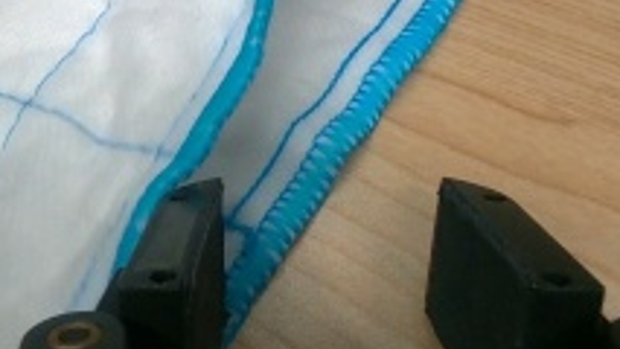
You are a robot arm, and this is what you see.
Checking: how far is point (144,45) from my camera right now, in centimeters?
14.1 cm
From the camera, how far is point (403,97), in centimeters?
13.6 cm
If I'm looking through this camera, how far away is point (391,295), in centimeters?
11.2 cm
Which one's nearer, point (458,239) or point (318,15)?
Point (458,239)
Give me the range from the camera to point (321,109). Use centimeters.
13.4 cm
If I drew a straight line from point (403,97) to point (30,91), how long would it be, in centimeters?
8.2 cm
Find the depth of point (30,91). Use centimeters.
13.8 cm
